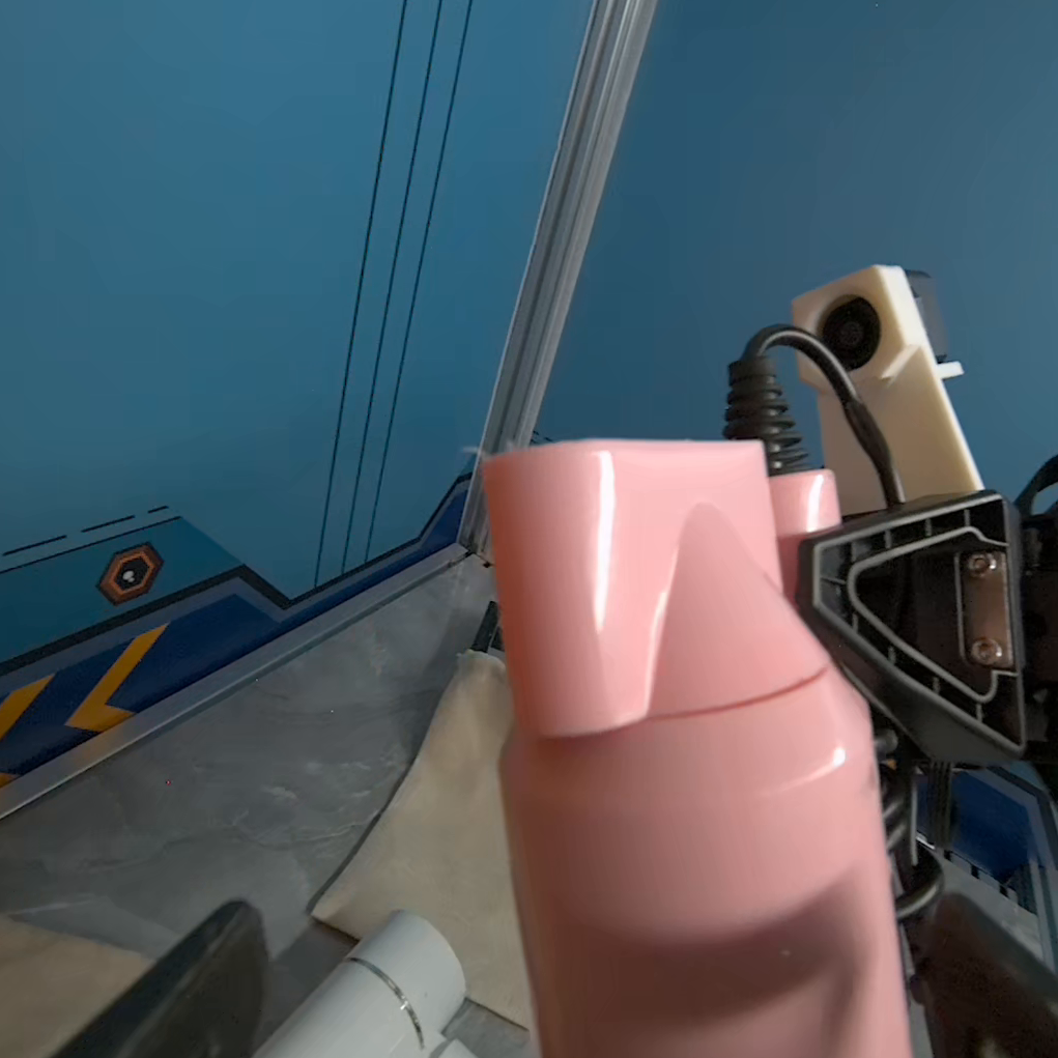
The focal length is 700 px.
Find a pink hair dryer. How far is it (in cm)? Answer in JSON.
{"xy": [693, 812], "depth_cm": 9.4}
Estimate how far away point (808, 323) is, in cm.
23.4
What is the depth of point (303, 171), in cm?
47.7
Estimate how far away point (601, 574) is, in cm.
9.6
